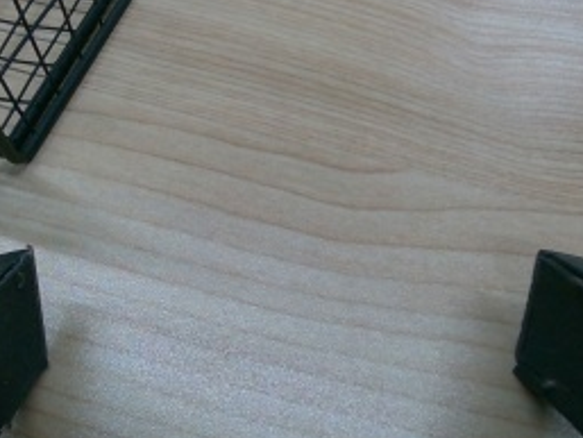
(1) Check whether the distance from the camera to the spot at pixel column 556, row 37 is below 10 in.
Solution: yes
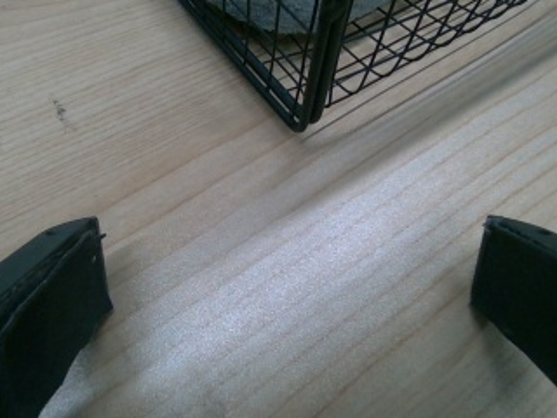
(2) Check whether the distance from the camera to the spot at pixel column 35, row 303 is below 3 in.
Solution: yes
